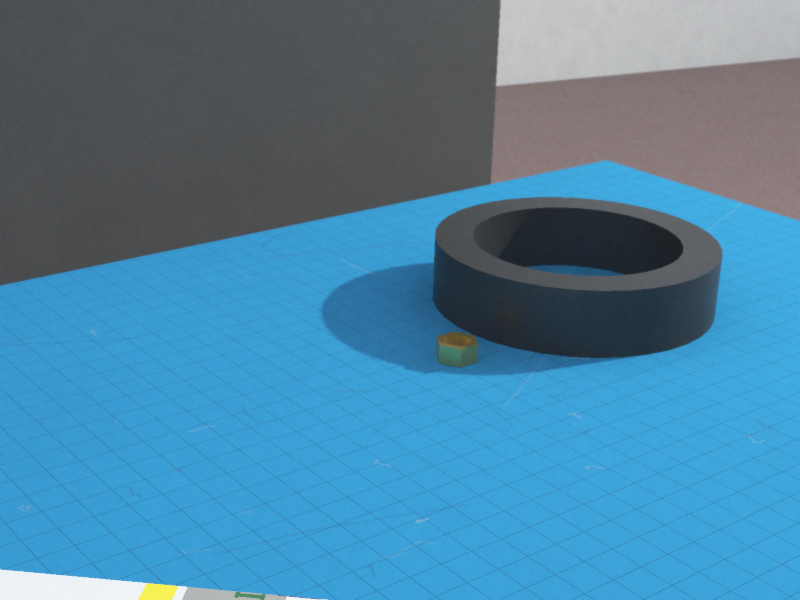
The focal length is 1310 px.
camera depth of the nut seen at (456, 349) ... 0.424 meters
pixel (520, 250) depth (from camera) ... 0.513 meters
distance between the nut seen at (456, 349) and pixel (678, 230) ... 0.115 meters
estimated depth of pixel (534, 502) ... 0.348 meters
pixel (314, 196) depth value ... 0.686 meters
